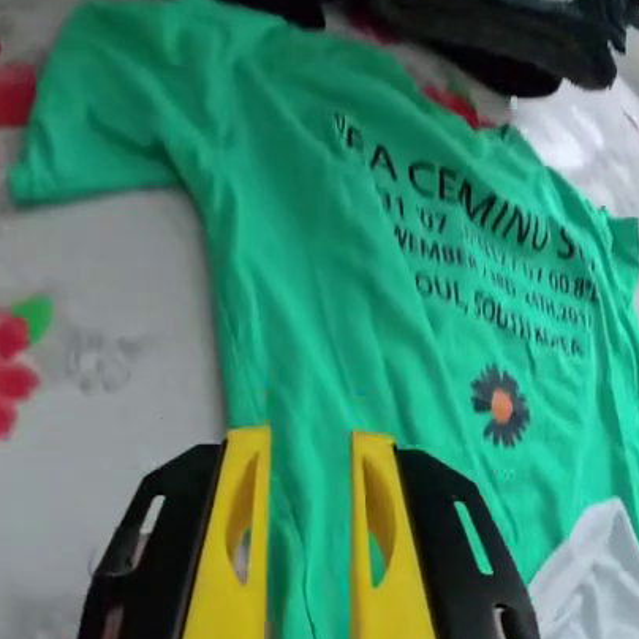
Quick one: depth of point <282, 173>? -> 35 cm
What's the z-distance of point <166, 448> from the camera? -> 24 cm
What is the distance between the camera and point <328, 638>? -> 21 cm
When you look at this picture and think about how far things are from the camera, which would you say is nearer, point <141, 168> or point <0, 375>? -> Point <0, 375>
